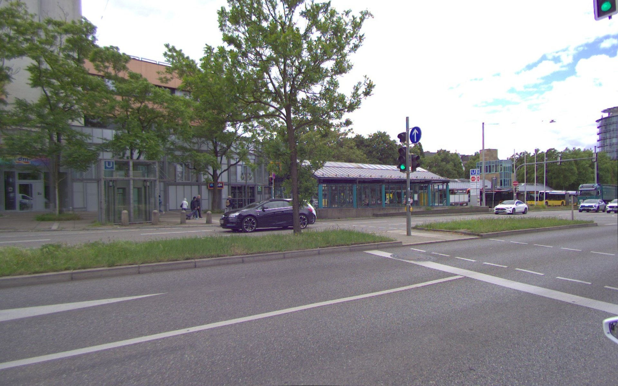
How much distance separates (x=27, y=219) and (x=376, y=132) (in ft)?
210

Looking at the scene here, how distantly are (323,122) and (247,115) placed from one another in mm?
2812

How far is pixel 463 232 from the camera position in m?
11.8

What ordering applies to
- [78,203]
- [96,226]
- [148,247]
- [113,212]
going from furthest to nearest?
[78,203] > [113,212] > [96,226] > [148,247]

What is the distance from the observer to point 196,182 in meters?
34.1

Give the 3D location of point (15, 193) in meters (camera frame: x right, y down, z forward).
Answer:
(-24.00, -0.13, 25.75)

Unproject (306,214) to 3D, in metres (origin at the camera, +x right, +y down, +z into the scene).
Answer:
(-0.26, 0.90, 15.61)

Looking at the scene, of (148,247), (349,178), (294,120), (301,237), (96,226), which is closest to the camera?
(148,247)

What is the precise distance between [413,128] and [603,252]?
632cm

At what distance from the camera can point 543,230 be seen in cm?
1301

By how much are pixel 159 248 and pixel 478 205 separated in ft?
117

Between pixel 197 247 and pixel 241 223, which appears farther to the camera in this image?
pixel 241 223

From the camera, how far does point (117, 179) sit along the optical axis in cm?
1797

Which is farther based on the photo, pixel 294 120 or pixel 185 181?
pixel 185 181

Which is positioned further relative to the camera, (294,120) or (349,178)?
(349,178)

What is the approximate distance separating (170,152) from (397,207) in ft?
67.8

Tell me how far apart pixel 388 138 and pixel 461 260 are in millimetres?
68084

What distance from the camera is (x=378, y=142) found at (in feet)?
233

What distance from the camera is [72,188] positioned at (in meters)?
27.7

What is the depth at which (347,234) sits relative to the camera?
29.2ft

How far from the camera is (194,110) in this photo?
7706mm

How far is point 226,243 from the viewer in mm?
7426

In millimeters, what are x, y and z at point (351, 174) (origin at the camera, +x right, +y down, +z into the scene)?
(3240, -1642, 25785)
